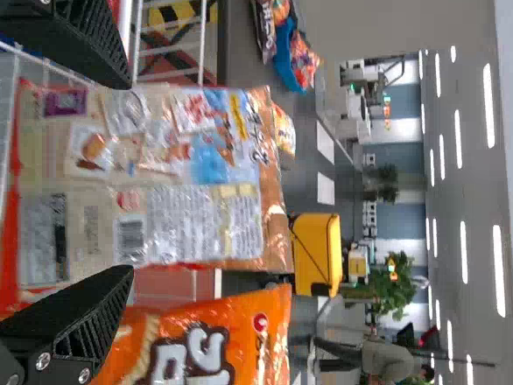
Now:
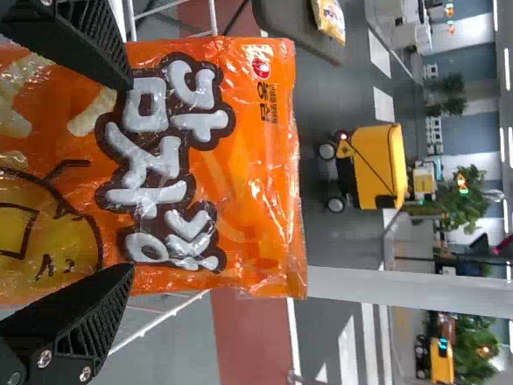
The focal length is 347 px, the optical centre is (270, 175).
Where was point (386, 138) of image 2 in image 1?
[325, 228]
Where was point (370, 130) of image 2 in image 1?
[311, 218]
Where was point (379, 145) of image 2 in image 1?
[318, 234]
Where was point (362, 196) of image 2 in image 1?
[299, 281]
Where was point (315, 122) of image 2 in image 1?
hidden
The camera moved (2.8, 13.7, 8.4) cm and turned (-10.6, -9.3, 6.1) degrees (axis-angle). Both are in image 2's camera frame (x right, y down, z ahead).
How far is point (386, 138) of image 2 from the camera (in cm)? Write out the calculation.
Match in image 1: (325, 228)
Lens distortion: small
Without the rotation = (325, 228) rotated by (10.6, 9.3, -6.1) degrees = (386, 155)
Shift in y = 155 - 138 = 17 px
Pixels from centre = 155 - 175 = -20 px
Depth = (focal length * move down - pixels from centre * move ahead) / shift = (347 * 13.7 - (-20) * 8.4) / 17 = (4753.9 - (-168)) / 17 = 4921.9 / 17 = 289.5 cm
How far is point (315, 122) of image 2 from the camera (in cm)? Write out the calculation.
Match in image 1: hidden, so can't triangulate
Depth by eye ~ 328.6 cm
